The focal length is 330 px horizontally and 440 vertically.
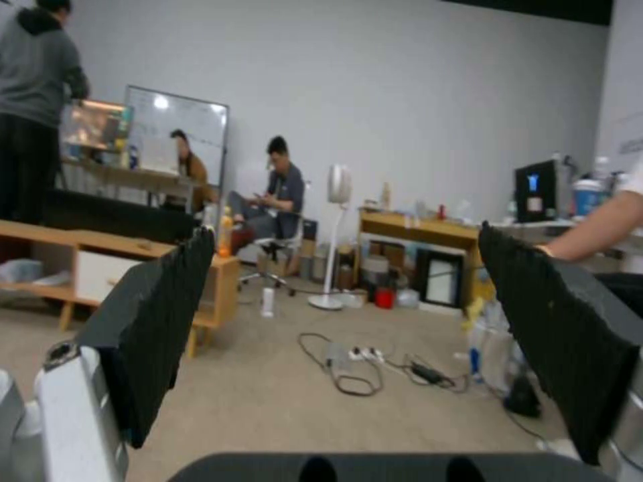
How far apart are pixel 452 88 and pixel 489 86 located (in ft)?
1.648

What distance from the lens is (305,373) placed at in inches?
65.48

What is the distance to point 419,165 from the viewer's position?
4.522 meters

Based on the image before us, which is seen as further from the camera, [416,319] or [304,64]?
[304,64]

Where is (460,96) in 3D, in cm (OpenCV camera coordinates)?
(187.2, -148.7, 448.2)

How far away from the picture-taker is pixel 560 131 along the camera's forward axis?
4.476 meters

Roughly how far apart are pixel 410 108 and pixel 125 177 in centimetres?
351.4

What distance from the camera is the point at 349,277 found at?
355.8cm

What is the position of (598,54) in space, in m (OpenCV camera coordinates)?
(3.723, -1.890, 4.442)

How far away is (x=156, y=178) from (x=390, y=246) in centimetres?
264.6

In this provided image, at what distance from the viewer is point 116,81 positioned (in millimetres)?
4607

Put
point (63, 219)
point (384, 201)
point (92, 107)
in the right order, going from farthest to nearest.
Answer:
point (384, 201)
point (92, 107)
point (63, 219)

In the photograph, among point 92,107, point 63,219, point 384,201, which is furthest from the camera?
point 384,201

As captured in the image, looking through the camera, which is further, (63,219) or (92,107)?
(92,107)

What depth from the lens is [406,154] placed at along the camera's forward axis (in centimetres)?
452.4

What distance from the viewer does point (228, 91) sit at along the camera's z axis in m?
4.589

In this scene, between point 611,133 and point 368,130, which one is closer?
point 611,133

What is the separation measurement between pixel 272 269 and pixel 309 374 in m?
1.961

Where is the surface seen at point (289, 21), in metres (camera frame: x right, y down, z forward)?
(-0.484, -2.291, 4.533)

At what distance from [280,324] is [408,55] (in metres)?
3.530

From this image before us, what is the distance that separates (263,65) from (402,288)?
9.743 ft

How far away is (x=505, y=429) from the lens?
1449 millimetres

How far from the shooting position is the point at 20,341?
151.1 cm
